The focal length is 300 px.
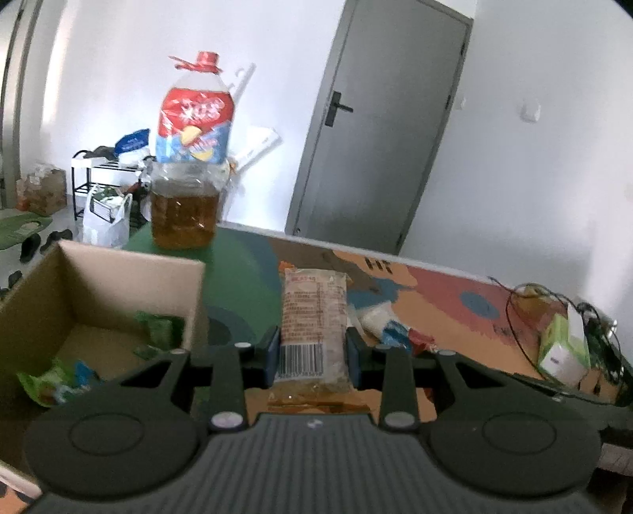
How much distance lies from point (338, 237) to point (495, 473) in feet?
6.79

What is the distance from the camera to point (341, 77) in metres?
1.53

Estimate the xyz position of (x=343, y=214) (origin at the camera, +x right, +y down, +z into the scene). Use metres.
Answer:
(0.203, -0.341, 2.004)

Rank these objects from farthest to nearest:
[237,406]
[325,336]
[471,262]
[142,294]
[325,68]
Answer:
[325,68], [471,262], [142,294], [325,336], [237,406]

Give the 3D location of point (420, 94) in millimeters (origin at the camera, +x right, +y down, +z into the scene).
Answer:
(694, -1102, 1593)

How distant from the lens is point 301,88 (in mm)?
1562

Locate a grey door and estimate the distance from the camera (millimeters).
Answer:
(379, 130), 1715 millimeters

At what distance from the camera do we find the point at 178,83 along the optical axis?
12.28 inches

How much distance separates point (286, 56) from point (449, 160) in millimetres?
1192

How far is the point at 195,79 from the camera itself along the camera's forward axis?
0.31 metres

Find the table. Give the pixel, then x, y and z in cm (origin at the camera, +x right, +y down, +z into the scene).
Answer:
(245, 276), at (-9.5, 1.7, 40.5)

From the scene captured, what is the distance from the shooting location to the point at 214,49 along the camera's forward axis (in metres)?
1.37

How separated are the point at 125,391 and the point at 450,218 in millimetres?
1740

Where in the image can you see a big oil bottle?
(186,178)

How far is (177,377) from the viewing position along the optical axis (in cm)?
7.5

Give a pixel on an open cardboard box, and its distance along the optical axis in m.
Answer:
[99,308], 0.231 m

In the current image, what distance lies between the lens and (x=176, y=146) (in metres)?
0.34

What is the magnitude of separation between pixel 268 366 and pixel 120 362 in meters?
0.20

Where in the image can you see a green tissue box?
[561, 348]

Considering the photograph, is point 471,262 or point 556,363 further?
point 471,262

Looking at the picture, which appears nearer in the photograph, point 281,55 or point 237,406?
point 237,406

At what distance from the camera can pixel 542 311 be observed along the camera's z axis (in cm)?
50.0
